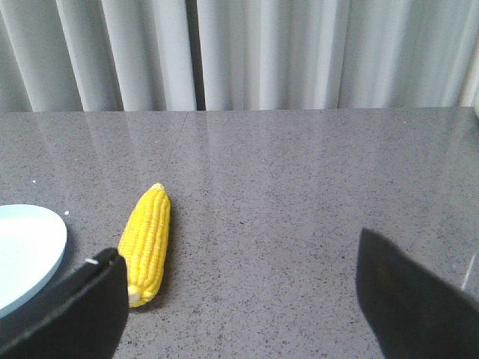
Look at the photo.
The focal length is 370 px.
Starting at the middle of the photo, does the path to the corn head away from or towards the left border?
Towards.

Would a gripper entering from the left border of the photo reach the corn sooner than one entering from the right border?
Yes.

